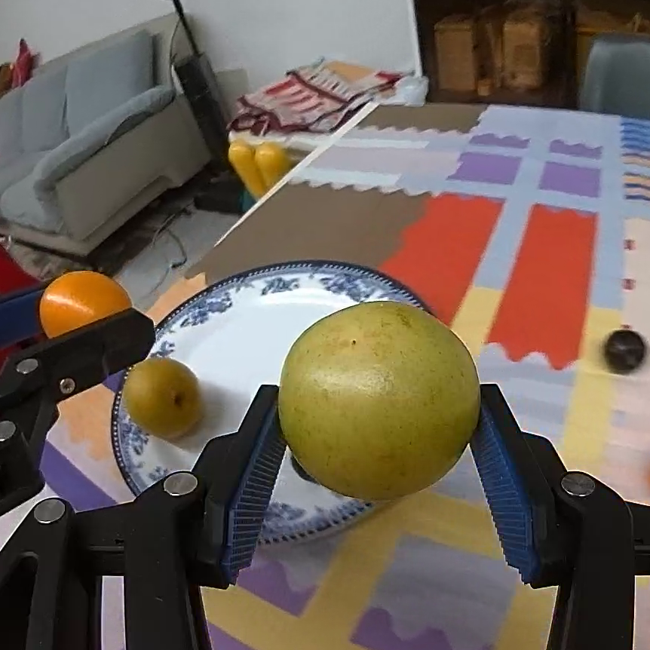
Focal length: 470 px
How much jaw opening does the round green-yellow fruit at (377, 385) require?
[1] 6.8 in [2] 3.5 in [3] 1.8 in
3
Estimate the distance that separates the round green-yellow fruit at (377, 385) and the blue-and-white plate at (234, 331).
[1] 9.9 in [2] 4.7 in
1
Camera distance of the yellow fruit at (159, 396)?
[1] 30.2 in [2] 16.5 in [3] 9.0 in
3
